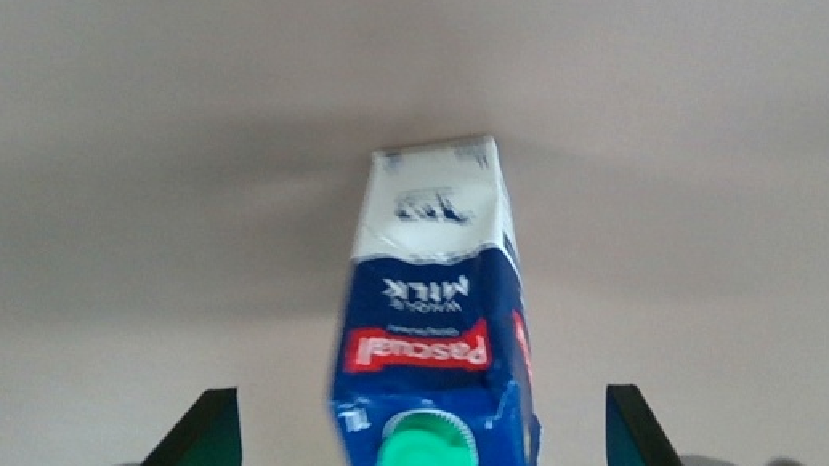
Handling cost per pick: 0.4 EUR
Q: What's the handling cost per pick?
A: The handling cost is 0.4 EUR per pick.
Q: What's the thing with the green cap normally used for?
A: It's for storing and pouring milk.
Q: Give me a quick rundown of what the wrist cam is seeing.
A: A blue and white Pascual whole milk carton with a green cap sits on a plain pale surface, with its label upside down to the camera. Two dark gripper fingertips show at the bottom edge, one on each side of the carton. The image is a bit blurry, with soft shadows on the surface.
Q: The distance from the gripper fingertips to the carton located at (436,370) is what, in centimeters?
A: 6.5cm
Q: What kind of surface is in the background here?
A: It's a plain, pale greyish-beige surface with soft shadows on it.
